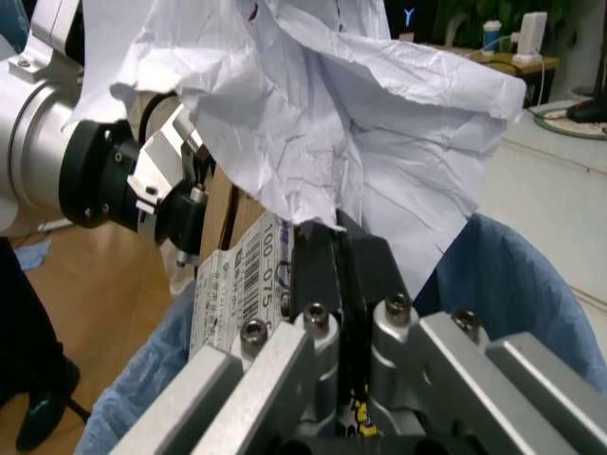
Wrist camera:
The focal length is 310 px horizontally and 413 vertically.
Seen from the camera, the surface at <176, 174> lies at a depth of 20.7 centimeters.
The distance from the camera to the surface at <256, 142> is 11.2 centimeters.
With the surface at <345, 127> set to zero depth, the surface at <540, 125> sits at 61.2 centimeters.
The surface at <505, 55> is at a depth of 160.7 centimeters.
